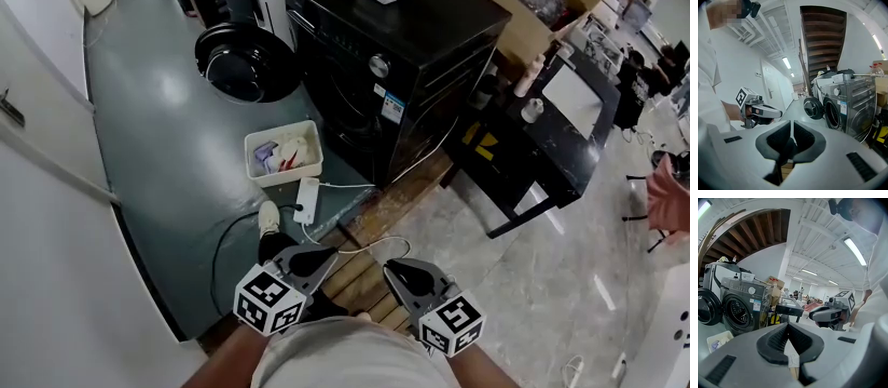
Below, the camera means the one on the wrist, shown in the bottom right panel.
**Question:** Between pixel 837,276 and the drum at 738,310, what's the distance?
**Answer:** 526cm

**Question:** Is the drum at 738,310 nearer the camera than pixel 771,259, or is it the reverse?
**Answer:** the drum at 738,310

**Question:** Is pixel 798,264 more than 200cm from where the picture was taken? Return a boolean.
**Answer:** true

